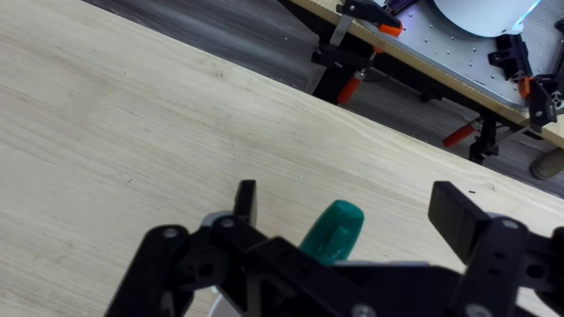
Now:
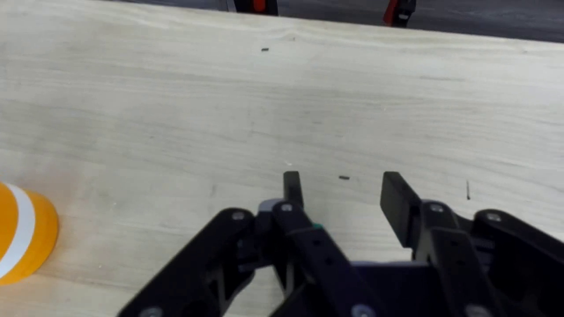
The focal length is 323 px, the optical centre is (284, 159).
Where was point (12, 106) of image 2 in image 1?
hidden
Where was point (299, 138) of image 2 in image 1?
hidden
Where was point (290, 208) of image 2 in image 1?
on the gripper
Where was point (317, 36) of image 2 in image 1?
[510, 191]
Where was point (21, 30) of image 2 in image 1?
[247, 108]
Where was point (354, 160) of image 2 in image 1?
out of view
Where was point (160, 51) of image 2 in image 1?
[383, 169]
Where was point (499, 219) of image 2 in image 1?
on the gripper
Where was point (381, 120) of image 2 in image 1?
out of view
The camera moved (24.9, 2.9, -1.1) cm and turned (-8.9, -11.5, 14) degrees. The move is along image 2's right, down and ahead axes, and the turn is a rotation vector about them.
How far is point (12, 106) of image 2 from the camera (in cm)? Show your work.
Match in image 1: hidden, so can't triangulate
Depth ≈ 27.2 cm
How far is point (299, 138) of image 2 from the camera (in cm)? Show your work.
Match in image 1: hidden, so can't triangulate
Depth ≈ 24.9 cm
